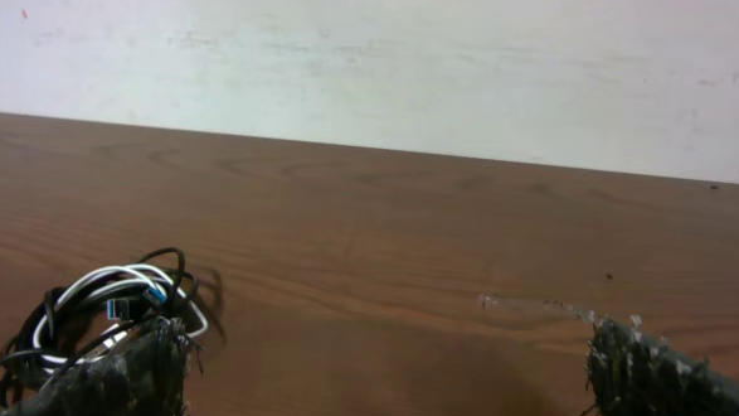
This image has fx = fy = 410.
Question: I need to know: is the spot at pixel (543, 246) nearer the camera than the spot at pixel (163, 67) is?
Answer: yes

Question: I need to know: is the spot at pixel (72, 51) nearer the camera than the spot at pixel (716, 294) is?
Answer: no

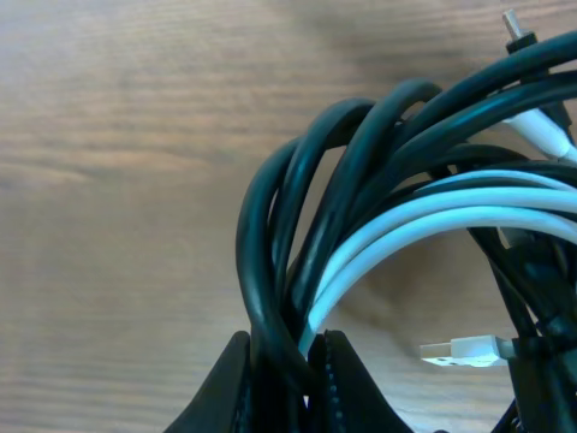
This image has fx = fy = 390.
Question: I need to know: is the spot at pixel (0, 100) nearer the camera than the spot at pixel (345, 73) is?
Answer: no

